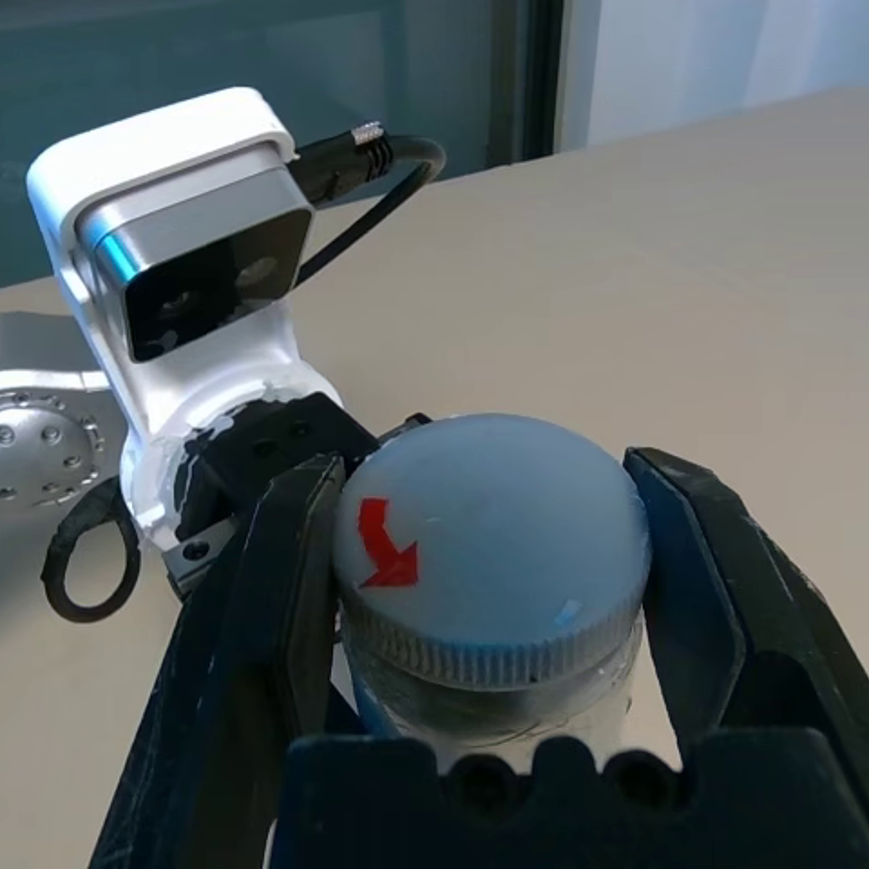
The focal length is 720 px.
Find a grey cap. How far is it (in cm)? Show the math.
Location: (493, 544)
Edges: (334, 552), (649, 552)
Apparent size = 649 − 334 = 315 px
Actual size ≈ 4.8 cm
Distance from the camera = focal length × actual size ÷ apparent size = 720 × 4.8 ÷ 315 = 11.0 cm
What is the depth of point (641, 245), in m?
0.704
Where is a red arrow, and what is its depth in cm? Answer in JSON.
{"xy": [395, 569], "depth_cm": 10.8}
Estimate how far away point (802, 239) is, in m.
0.700
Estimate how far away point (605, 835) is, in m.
0.056
